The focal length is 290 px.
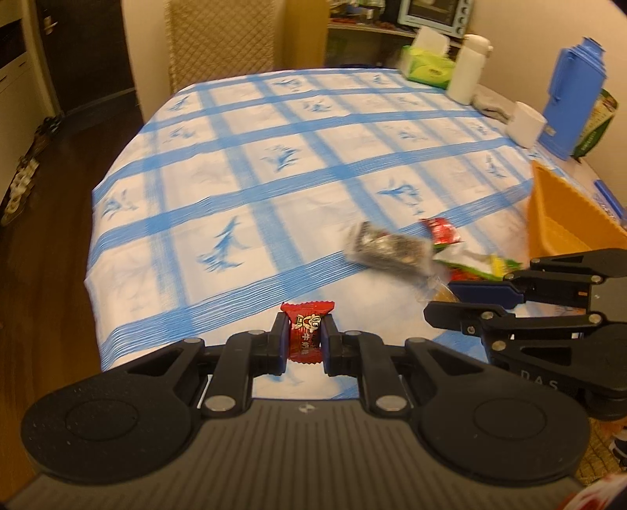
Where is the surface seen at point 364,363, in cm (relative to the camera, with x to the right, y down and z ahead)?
(1.7, 3.4, 8.1)

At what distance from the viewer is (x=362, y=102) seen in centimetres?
49.6

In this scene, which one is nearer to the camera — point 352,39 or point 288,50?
point 288,50

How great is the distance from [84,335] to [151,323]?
103.0cm

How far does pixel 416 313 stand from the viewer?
24.7cm

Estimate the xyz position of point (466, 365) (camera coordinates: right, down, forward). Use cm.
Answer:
(4.8, 3.5, 7.3)

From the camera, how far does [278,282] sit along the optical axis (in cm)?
25.7

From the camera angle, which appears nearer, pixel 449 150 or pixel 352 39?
pixel 449 150

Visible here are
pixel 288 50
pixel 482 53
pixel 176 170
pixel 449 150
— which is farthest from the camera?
pixel 288 50

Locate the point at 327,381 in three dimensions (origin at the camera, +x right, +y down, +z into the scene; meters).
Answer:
(0.016, 0.102, 0.207)

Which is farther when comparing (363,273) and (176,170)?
(176,170)

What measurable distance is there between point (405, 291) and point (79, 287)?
1322 millimetres

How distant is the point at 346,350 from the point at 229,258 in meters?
0.190

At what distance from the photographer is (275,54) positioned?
1204mm

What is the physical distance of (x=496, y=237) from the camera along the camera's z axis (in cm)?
31.3

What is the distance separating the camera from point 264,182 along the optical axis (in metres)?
0.335

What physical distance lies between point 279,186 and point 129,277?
0.630ft

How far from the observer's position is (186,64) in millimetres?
901

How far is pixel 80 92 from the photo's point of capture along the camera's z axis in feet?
6.091

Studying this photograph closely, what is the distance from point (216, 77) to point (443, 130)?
0.944 m

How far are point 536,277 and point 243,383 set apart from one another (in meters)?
0.174

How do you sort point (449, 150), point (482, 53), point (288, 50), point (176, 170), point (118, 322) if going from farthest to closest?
point (288, 50)
point (482, 53)
point (449, 150)
point (176, 170)
point (118, 322)

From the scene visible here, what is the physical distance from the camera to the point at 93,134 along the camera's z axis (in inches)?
67.64
